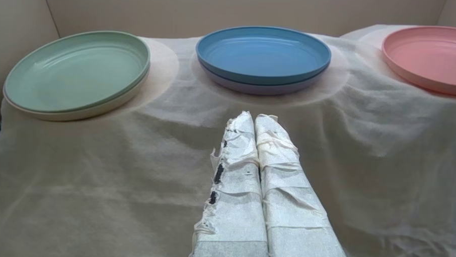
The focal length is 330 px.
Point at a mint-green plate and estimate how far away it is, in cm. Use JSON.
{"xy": [86, 67], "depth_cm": 48.2}
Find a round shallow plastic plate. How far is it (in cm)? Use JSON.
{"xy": [267, 56], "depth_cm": 50.6}
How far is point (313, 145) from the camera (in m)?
0.43
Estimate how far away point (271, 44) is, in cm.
53.8
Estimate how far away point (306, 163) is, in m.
0.44
